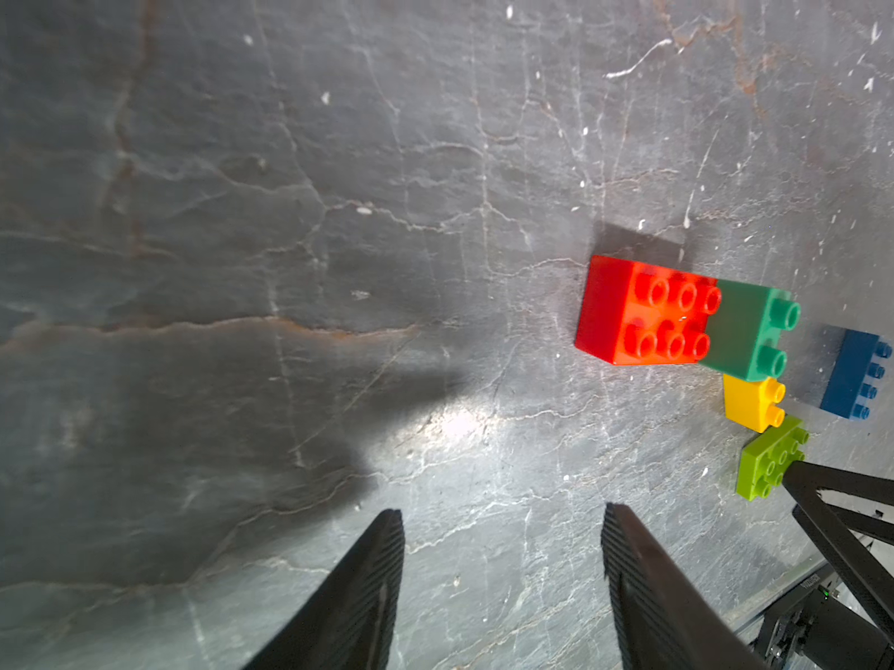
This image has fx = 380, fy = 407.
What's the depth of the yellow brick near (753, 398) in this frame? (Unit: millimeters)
Estimated at 192 mm.

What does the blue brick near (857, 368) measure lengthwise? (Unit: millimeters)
Looks like 63 mm.

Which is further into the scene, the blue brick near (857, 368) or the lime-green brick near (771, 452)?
The blue brick is the farther one.

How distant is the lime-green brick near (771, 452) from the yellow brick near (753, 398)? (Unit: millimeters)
76 mm

